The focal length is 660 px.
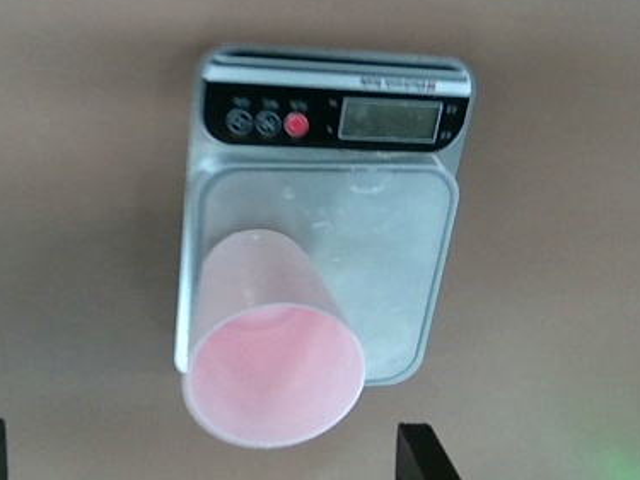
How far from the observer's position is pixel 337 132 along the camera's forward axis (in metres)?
0.344

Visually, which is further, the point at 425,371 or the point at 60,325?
the point at 425,371

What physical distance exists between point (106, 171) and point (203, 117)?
2.57 inches

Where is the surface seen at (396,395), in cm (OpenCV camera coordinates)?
(5.3, 10.9, 48.6)

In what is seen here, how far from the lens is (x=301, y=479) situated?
50.6cm

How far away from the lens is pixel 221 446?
46.9cm

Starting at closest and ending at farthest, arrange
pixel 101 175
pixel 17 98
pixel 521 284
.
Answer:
1. pixel 17 98
2. pixel 101 175
3. pixel 521 284

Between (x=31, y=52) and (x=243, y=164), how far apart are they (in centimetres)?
11.7

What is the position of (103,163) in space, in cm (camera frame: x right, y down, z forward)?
(-11.5, -4.1, 34.0)

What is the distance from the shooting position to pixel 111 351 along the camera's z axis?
0.403 m

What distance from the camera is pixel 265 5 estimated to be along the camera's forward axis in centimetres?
32.0

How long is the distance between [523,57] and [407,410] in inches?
10.25

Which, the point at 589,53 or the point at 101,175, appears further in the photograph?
the point at 589,53

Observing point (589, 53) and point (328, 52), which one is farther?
point (589, 53)

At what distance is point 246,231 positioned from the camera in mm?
347

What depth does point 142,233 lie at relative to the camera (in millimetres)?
367

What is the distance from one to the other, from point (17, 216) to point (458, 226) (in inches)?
10.25

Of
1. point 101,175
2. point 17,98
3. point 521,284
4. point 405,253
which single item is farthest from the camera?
point 521,284

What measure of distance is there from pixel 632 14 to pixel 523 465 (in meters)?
0.357

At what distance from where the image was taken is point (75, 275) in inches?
14.56

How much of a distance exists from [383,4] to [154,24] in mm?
117

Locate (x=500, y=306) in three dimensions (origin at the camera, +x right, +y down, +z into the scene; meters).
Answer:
(0.121, 0.044, 0.467)

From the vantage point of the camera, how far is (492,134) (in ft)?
1.295
